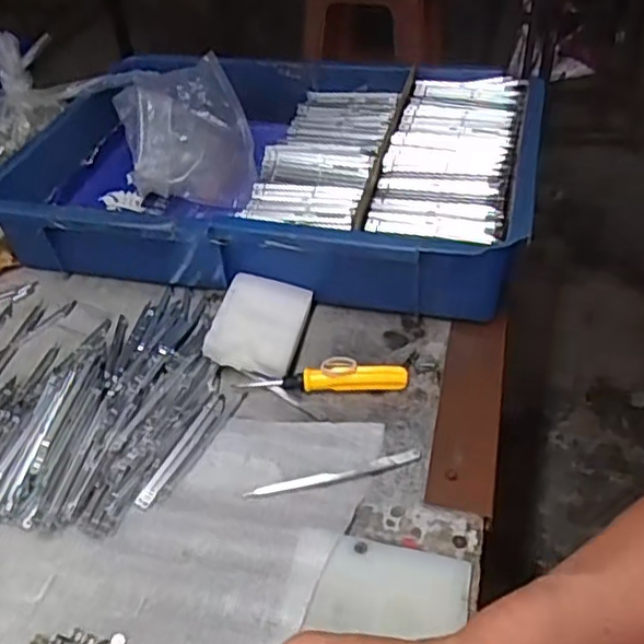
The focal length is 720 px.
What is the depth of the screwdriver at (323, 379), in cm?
49.1
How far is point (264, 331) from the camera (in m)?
0.514
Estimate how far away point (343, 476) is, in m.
0.435
